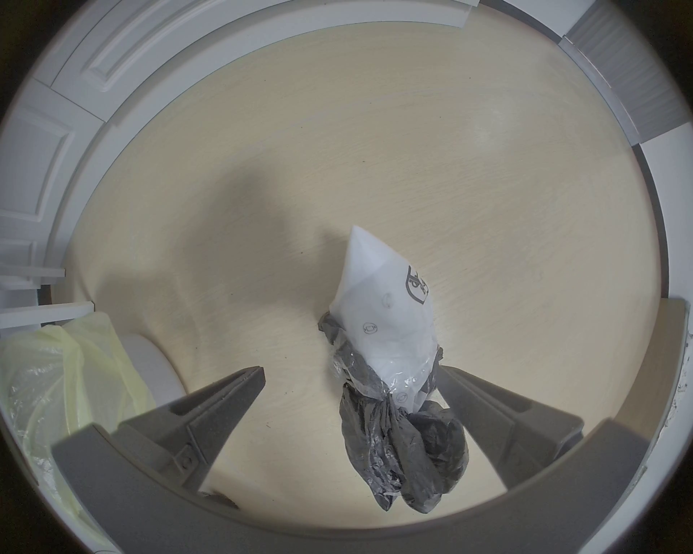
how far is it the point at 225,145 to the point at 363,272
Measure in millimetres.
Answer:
Estimated: 246 millimetres.
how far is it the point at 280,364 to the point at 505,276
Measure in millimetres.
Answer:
Estimated: 268 millimetres.
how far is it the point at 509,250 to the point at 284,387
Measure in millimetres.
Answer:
Estimated: 300 millimetres.
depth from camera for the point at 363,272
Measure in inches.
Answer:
3.7 inches or so.
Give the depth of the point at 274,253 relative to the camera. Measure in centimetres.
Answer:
Close to 17.9 centimetres.
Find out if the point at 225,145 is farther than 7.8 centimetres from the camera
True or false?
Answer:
True
